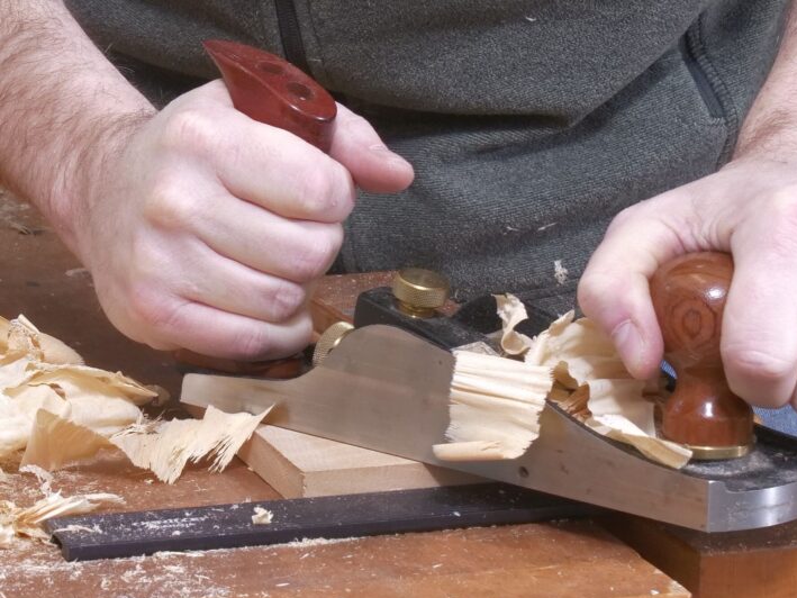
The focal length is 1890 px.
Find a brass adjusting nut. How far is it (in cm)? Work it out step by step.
Position in the image: (419, 291)
Edges: (390, 286), (446, 297)
Span in pixels = sqrt((446 - 390)^2 + (297 - 286)^2) = 57 px
Real span ≈ 2.2 cm
Depth = focal length * real span / span in pixels = 1890 * 2.2 / 57 = 72.9 cm
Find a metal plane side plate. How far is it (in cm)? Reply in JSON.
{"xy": [415, 419], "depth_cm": 68.4}
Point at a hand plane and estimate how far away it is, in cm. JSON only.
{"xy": [565, 451], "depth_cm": 64.5}
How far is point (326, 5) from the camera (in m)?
0.86
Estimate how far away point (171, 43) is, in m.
0.90
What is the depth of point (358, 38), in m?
0.86
